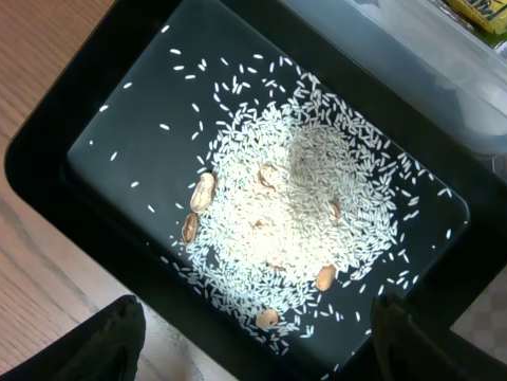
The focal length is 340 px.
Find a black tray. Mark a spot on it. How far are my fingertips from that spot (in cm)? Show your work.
Where the fingertips would meet: at (250, 312), depth ~ 9.5 cm
Black tray: at (67, 178), depth ~ 24.5 cm
Ahead = object depth - fingertip depth = 24.5 - 9.5 = 15.0 cm
Right of the fingertips ~ -13.3 cm
Down from the fingertips ~ -4.3 cm
Straight-line distance = sqrt(ahead**2 + right**2 + down**2) = sqrt(15.0**2 + (-13.3)**2 + (-4.3)**2) = 20.5 cm
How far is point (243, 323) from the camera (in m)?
0.241
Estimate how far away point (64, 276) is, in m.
0.250
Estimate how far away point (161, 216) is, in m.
0.241
